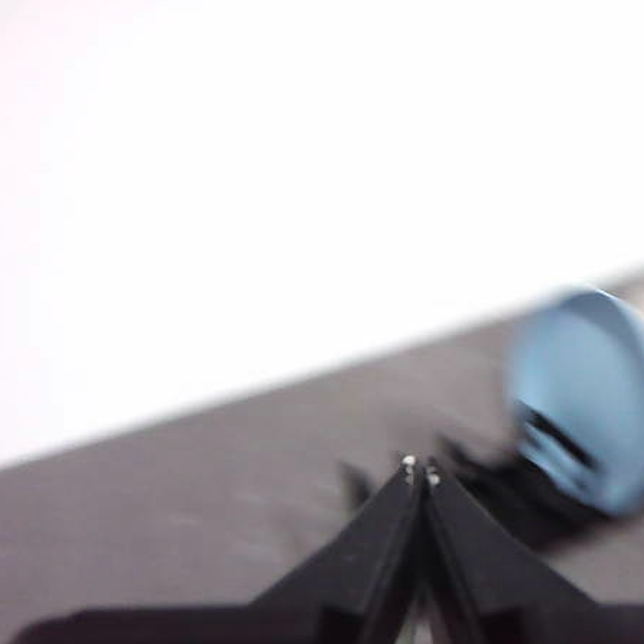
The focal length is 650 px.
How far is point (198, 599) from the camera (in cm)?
57.7
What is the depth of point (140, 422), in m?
0.823
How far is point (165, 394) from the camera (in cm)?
82.0
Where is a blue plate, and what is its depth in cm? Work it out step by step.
Position in the image: (585, 389)
Edges: (571, 293), (608, 513)
Apparent span = √((608 − 571)² + (513 − 293)²) = 223 px
Actual span ≈ 20.8 cm
Depth = focal length × actual span / apparent span = 650 × 20.8 / 223 = 60.6 cm
